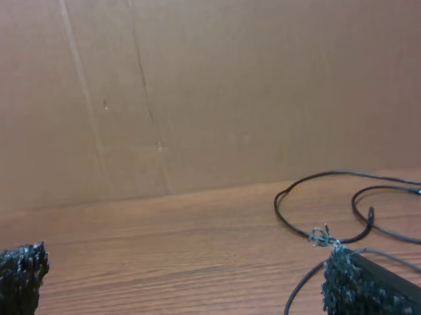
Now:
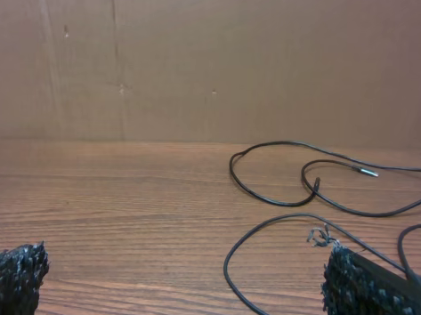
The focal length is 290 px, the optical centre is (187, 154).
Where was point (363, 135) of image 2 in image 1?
[414, 153]
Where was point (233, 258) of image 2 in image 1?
[293, 307]
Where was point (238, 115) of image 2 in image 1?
[274, 153]
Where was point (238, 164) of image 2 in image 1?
[284, 203]
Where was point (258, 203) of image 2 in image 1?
[310, 243]
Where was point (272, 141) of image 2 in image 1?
[315, 174]
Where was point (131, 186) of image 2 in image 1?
[180, 240]
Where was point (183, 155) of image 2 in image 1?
[227, 201]
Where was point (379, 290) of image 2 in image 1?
on the gripper
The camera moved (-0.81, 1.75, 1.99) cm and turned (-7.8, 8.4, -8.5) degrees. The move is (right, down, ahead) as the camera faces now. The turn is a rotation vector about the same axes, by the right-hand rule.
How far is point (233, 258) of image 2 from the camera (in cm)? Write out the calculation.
Same point in image 1: (293, 307)
Lens distortion: small
Without the rotation = (293, 307) rotated by (7.8, -8.4, 8.5) degrees = (224, 265)
Disparity in x = 224 - 233 = -9 px, too small to triangulate
Estimated depth ≈ 33.5 cm
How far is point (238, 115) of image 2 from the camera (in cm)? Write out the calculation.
Same point in image 1: (274, 153)
Lens distortion: small
Without the rotation = (274, 153) rotated by (7.8, -8.4, 8.5) degrees = (232, 124)
Disparity in y = 124 - 115 = 9 px, too small to triangulate
Estimated depth ≈ 60.4 cm
